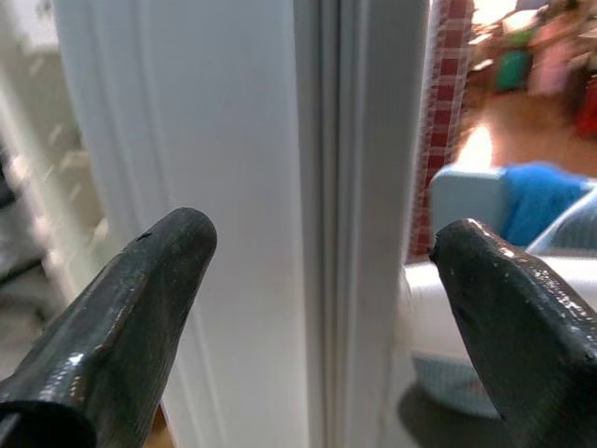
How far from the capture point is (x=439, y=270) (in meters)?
0.100

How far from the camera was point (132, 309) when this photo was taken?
0.061m

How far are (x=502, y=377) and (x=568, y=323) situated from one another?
0.064 ft

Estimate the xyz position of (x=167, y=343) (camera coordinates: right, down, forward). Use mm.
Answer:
(-25, 24, 72)

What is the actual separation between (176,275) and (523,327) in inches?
2.60

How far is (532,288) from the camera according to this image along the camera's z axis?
0.067 meters

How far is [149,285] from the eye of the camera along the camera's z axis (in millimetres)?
66

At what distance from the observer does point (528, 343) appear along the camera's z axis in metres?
0.065

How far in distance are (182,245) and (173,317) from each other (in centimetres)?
1.7

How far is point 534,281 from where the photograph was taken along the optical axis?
6.8 centimetres

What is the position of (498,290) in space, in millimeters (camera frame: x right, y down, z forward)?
(39, 14, 73)

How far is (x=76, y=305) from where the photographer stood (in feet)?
0.206

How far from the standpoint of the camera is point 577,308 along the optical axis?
0.062m

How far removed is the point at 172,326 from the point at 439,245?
0.228 feet

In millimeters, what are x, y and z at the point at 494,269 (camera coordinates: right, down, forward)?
(39, 10, 75)

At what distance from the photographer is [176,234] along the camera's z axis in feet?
0.281
